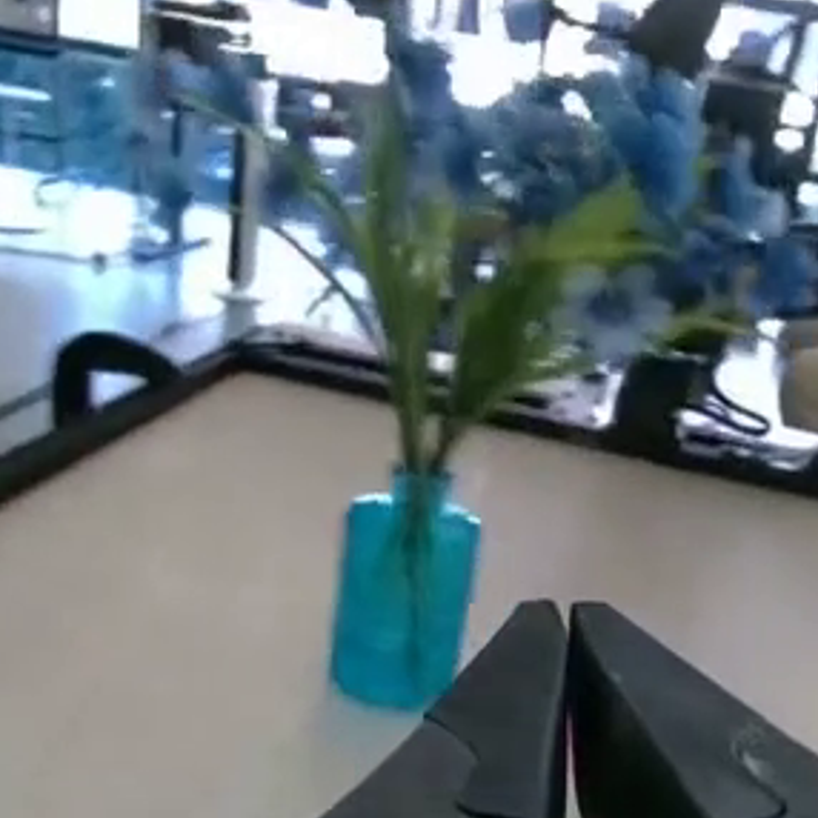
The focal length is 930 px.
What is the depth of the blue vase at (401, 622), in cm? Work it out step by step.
Physical size: about 10.9 cm
Endpoints: (392, 707), (417, 479)
Size in the image = sqrt((417 - 392)^2 + (707 - 479)^2) = 229 px
Depth = focal length * physical size / size in the image = 930 * 10.9 / 229 = 44.3 cm
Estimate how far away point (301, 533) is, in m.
0.58
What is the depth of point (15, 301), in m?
3.59
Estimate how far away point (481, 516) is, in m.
0.64
